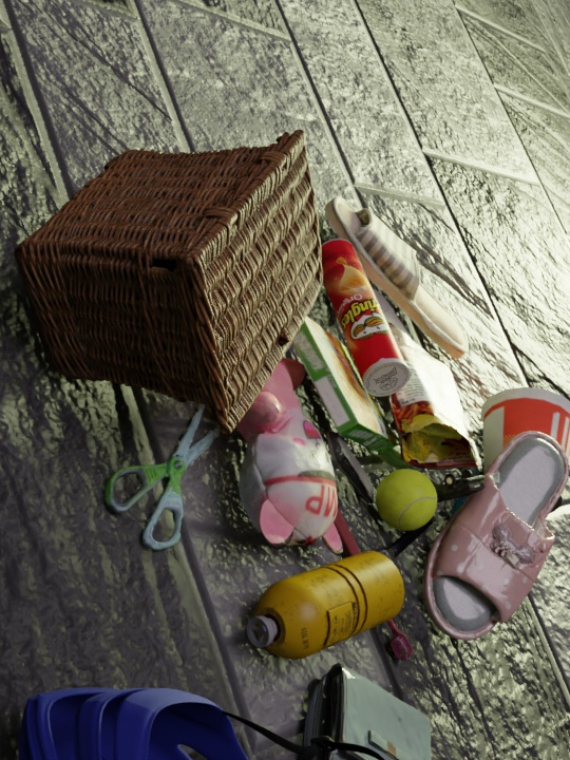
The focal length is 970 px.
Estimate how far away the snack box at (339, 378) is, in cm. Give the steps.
Edge pixels: (306, 317), (379, 454)
True size parallel to the image plane ≈ 16.1 cm
Size in the image = √((379 - 306)² + (454 - 317)²) = 155 px
Depth = focal length × true size / size in the image = 970 × 16.1 / 155 = 100.8 cm
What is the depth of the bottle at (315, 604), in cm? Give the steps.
Edge pixels: (247, 636), (402, 576)
True size parallel to the image plane ≈ 14.8 cm
Size in the image = √((402 - 247)² + (636 - 576)²) = 166 px
Depth = focal length × true size / size in the image = 970 × 14.8 / 166 = 86.5 cm
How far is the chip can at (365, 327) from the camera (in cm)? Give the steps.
Edge pixels: (325, 242), (392, 394)
True size parallel to the image plane ≈ 18.8 cm
Size in the image = √((392 - 325)² + (394 - 242)²) = 166 px
Depth = focal length × true size / size in the image = 970 × 18.8 / 166 = 109.9 cm
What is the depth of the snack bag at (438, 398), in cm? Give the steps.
Edge pixels: (395, 326), (439, 469)
True size parallel to the image plane ≈ 17.1 cm
Size in the image = √((439 - 395)² + (469 - 326)²) = 150 px
Depth = focal length × true size / size in the image = 970 × 17.1 / 150 = 110.6 cm
